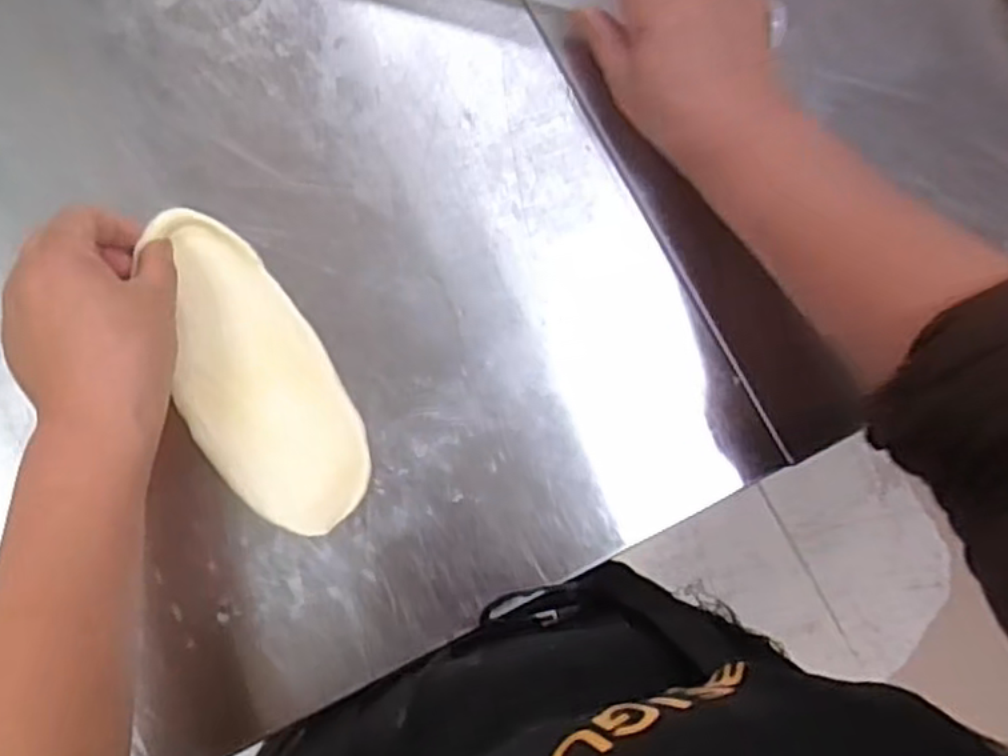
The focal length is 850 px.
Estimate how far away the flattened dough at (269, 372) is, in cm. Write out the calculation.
Endpoints: (162, 211), (335, 529)
Actual size ≈ 17.7 cm
Apparent size = √((335 − 162)² + (529 − 211)²) = 362 px
Depth = focal length × actual size ÷ apparent size = 850 × 17.7 ÷ 362 = 41.6 cm
